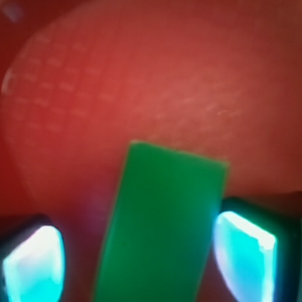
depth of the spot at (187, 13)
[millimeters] 79 millimeters.
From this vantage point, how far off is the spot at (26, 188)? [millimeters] The depth is 77 millimeters.
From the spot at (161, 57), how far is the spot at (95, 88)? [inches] That's roughly 1.1 inches.
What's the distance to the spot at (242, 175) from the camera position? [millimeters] I'd say 79 millimeters.
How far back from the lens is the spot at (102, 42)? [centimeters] It's about 7.9 centimeters away.
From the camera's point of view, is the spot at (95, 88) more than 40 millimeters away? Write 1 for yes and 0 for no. 1
